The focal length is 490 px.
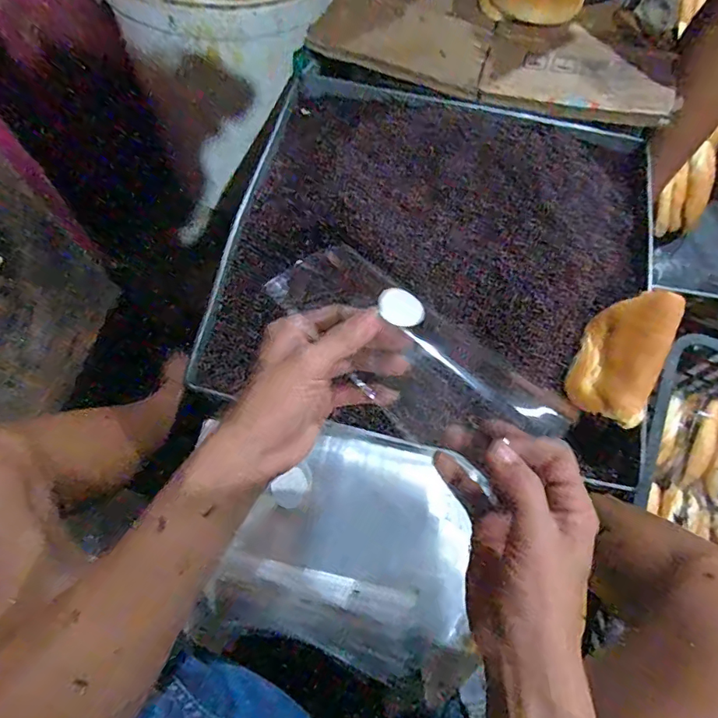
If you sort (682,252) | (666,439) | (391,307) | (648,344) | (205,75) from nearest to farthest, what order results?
(391,307)
(648,344)
(205,75)
(666,439)
(682,252)

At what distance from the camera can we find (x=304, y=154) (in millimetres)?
592

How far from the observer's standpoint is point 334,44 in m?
0.671

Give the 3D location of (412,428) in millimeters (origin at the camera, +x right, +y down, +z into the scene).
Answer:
(37, 49, 344)

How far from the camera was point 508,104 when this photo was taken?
2.088ft

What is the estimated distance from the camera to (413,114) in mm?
638

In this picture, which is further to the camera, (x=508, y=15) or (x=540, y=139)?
(x=508, y=15)

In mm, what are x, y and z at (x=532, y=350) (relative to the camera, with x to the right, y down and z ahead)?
(188, -9, 531)

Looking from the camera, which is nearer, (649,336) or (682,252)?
(649,336)

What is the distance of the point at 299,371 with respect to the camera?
0.299 metres

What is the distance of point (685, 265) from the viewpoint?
3.277 ft

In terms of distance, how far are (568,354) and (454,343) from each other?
124 millimetres

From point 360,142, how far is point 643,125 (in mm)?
351

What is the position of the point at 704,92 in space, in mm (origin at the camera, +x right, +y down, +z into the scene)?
(482, -373, 689)

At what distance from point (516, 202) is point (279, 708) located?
552 millimetres

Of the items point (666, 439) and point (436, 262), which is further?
point (666, 439)

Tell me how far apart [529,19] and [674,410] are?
1.956 feet

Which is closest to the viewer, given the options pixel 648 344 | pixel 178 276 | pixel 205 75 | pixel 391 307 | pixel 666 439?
pixel 391 307

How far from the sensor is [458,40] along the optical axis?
69.8 cm

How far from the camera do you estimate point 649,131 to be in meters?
0.611

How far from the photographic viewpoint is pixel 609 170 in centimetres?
62.6

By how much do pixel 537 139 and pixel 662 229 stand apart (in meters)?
0.381

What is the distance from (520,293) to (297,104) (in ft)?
1.206
